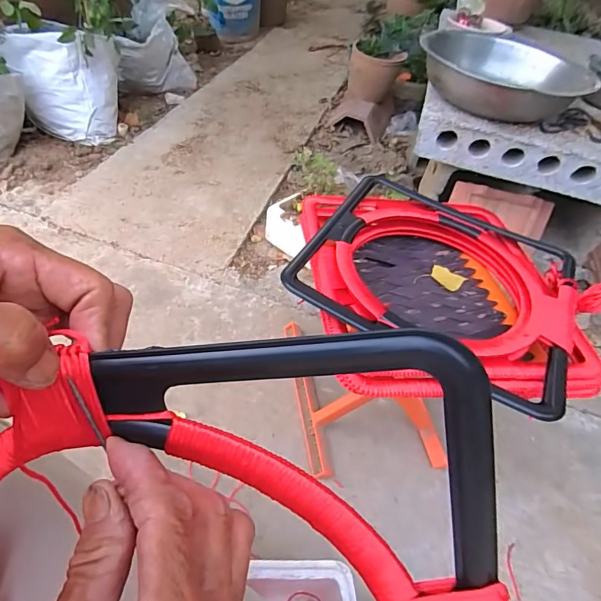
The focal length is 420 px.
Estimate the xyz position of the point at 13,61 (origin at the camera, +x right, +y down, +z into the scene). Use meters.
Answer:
(-0.883, -0.733, 1.187)

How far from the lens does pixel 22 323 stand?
5.81 inches

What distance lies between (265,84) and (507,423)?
1.60 metres

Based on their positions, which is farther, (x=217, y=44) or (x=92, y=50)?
(x=217, y=44)

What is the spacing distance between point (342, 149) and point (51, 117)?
1022mm

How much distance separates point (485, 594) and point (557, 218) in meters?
1.08

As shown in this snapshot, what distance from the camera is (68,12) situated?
1542mm

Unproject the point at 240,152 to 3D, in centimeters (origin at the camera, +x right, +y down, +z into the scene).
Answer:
(-21.8, -51.4, 143.5)

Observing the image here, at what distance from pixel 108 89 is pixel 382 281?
124.5 cm

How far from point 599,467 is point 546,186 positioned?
543 millimetres

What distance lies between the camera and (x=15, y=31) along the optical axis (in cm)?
117.0

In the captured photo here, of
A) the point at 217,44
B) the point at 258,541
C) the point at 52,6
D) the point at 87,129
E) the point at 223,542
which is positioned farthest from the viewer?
the point at 217,44

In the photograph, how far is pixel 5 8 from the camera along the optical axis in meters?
1.10

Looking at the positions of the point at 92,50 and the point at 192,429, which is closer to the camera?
the point at 192,429

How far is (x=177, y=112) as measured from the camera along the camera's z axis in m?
1.55

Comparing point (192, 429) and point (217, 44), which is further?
point (217, 44)

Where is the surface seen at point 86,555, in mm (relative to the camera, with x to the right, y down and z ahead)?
(-80, 94, 151)

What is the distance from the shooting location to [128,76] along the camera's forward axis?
1.59 m

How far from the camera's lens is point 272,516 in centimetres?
69.3

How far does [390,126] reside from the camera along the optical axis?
1755 mm

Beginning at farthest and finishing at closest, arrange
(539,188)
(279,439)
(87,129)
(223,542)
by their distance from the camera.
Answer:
(87,129), (539,188), (279,439), (223,542)

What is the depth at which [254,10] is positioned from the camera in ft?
6.89

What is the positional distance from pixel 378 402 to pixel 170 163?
3.230ft
